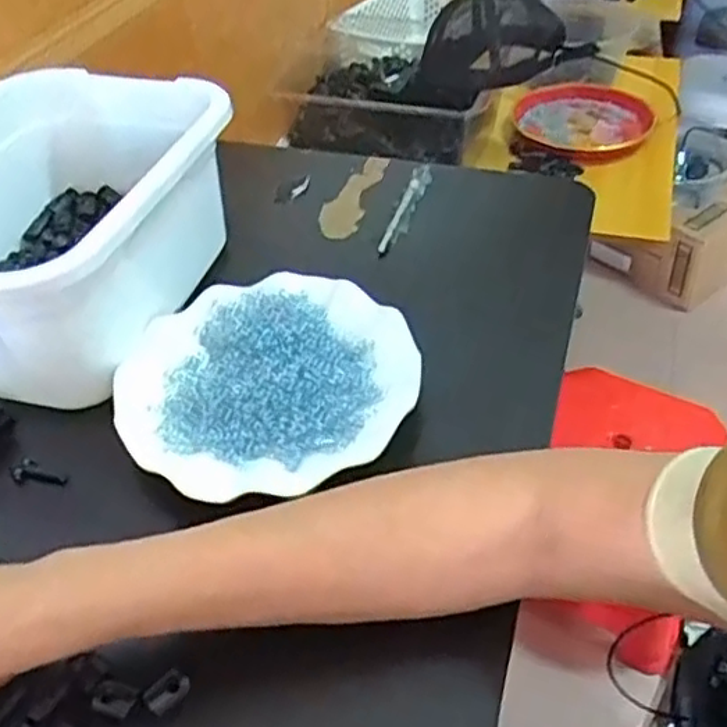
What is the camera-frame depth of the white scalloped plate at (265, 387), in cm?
49.6
